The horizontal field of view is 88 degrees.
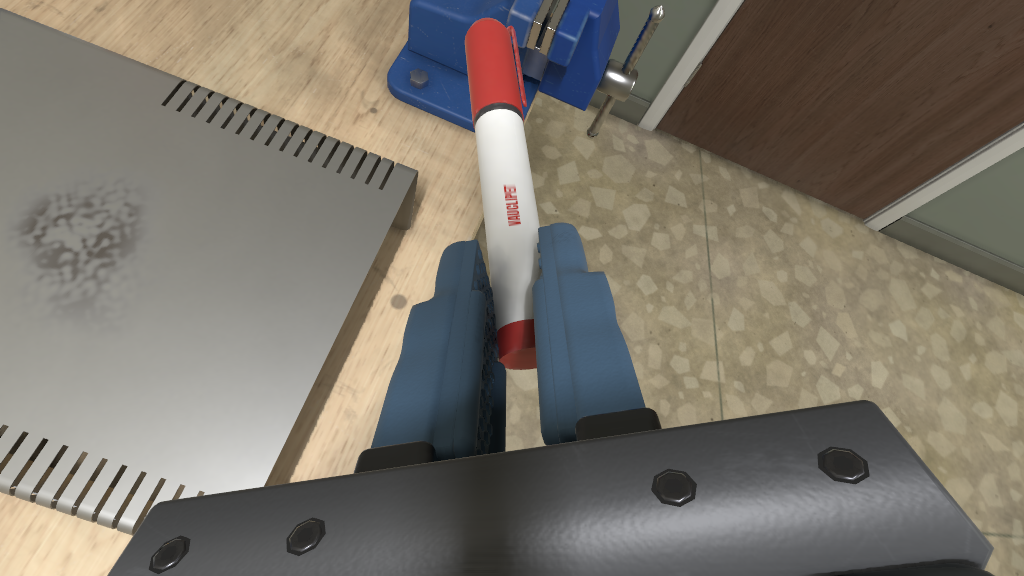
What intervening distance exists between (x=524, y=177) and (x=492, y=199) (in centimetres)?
1.3

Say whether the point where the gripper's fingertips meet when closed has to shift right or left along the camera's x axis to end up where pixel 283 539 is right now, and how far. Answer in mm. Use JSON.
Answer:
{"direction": "left", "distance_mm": 29}

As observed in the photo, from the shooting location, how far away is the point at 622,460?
63 millimetres

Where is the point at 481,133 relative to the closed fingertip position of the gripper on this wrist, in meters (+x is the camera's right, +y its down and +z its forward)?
(-0.012, -0.048, 0.023)

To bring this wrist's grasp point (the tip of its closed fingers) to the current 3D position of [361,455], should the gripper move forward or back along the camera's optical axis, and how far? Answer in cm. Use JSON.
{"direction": "back", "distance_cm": 7.0}

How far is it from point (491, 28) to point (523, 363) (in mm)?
127

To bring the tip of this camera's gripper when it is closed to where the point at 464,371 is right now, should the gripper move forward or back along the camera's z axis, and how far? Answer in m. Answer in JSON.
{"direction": "back", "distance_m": 0.054}

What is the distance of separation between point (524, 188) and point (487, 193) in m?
0.012

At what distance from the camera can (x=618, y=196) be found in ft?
5.353

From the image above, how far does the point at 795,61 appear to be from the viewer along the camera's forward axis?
1.414 metres

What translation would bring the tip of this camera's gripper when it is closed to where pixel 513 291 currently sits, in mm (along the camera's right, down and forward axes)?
(-1, 5, -7)

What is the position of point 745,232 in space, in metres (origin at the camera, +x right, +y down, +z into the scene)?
(0.742, -0.176, 1.684)

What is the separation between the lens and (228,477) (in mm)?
272

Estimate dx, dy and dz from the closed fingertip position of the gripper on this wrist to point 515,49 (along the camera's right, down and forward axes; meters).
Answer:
(0.000, -0.085, 0.043)

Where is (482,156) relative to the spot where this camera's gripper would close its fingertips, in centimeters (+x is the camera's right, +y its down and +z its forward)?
(-1.1, -3.9, 2.0)

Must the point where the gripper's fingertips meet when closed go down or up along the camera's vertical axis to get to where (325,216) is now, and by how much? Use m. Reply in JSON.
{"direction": "up", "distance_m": 0.042}

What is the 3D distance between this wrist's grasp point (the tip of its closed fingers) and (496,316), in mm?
14

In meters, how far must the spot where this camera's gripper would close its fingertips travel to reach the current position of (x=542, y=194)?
1.450

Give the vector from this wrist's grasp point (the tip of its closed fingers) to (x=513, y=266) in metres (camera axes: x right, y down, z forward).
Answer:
(-0.001, -0.002, -0.004)

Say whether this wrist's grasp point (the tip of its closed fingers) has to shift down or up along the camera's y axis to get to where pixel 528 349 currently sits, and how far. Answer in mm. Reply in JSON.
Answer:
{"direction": "down", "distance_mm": 20}
